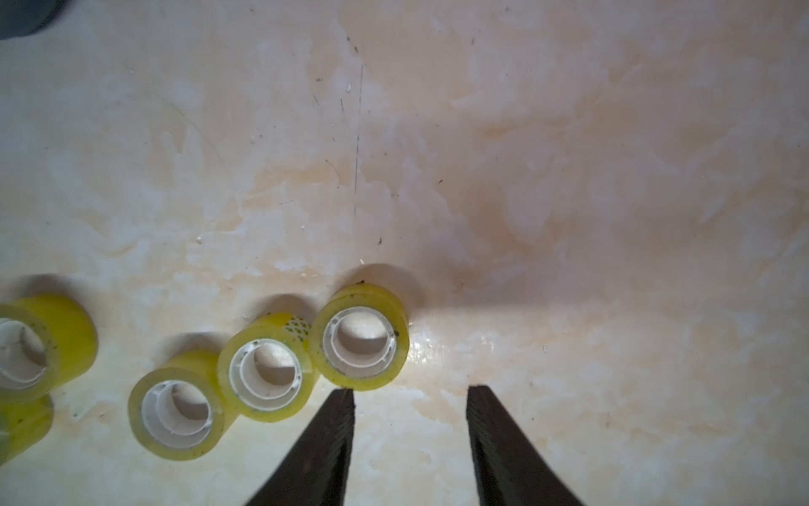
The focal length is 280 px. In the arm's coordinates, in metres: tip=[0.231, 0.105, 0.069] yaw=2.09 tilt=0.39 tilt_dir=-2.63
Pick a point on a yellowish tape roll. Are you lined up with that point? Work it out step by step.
Yellowish tape roll: at (360, 364)
Spot straight below the gripper: (405, 349)
Gap right in the picture: about -0.023 m
Gap up in the picture: about -0.009 m
Picture right, in the arm's axes = (cos(yaw), sin(yaw)) = (cos(2.09), sin(2.09)) = (-0.496, 0.868)
Picture up, in the arm's axes = (-sin(yaw), cos(yaw)) = (-0.868, -0.496)
Move = gap right * picture right + gap up * picture up = -0.023 * (-0.496, 0.868) + (-0.009) * (-0.868, -0.496) = (0.019, -0.015) m
New position = tip + move = (0.231, 0.105) + (0.019, -0.015) = (0.250, 0.090) m
Length of the move = sqrt(0.019^2 + (-0.015)^2) = 0.024 m
Lined up (within 0.02 m)? 0.024 >= 0.02, so no
